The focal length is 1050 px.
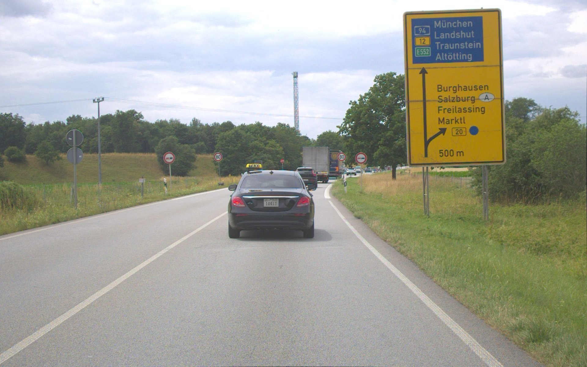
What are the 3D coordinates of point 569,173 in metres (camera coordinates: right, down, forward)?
(9.37, -0.20, 35.28)

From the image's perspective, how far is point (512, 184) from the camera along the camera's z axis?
40.1 meters

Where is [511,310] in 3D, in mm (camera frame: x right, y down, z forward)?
(2215, 1313, 10568)

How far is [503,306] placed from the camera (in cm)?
1090

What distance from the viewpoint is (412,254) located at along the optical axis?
1827 centimetres

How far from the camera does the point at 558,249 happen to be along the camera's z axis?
19911 mm

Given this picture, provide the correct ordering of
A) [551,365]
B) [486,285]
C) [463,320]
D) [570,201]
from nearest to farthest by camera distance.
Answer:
[551,365], [463,320], [486,285], [570,201]

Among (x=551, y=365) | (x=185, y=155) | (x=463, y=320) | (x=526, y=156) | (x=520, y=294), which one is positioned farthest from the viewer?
(x=185, y=155)

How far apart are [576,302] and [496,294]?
0.86 metres

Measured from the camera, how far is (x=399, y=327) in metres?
10.2

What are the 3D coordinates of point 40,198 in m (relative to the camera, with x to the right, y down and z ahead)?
(-10.42, 0.79, 43.41)

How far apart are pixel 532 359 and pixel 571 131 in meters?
28.6

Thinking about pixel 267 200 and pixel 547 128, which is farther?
pixel 547 128

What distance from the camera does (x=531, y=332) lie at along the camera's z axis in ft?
29.7

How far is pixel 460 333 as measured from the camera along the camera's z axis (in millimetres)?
9767

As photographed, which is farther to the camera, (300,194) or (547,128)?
(547,128)

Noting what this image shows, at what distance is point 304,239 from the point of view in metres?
22.6

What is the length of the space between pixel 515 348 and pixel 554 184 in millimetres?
28751

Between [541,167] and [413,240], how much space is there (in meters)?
19.7

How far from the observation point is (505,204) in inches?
1496

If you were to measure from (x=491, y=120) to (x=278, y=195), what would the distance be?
13003 mm

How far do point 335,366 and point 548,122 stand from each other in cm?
3385

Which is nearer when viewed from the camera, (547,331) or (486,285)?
(547,331)
